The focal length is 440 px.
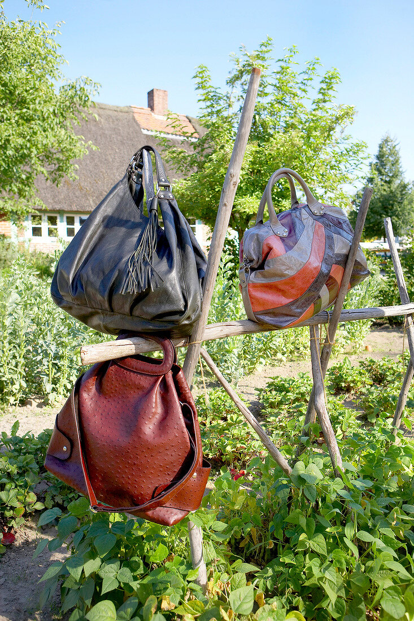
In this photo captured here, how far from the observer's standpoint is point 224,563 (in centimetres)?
170

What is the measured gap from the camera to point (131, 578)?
57.3 inches

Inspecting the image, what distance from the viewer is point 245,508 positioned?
2.03m

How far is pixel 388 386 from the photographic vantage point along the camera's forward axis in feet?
14.1

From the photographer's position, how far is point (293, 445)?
3.01 m

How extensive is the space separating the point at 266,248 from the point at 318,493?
1.05 metres

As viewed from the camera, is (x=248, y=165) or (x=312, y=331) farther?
(x=248, y=165)

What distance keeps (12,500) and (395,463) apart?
6.26 ft

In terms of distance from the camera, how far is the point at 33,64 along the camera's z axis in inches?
331

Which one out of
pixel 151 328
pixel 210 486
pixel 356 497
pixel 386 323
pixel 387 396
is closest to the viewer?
pixel 151 328

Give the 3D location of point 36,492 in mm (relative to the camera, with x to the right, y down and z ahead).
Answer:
(-1031, 1105, 2650)

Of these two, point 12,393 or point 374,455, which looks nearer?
point 374,455

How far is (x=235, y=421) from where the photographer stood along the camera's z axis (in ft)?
10.9

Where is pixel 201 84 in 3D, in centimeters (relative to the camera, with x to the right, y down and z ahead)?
(-10, -414, 799)

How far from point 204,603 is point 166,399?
754 mm

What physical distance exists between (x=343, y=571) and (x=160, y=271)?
4.36 feet

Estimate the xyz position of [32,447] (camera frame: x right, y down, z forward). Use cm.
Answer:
(-104, 82, 261)

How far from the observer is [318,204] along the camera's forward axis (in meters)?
1.85

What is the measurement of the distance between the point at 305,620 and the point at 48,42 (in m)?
10.0

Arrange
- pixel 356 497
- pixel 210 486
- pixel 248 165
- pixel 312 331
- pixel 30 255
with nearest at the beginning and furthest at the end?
pixel 356 497 < pixel 312 331 < pixel 210 486 < pixel 248 165 < pixel 30 255

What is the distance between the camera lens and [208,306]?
1519 mm

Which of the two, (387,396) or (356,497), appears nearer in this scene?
(356,497)

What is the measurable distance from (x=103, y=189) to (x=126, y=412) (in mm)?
18906
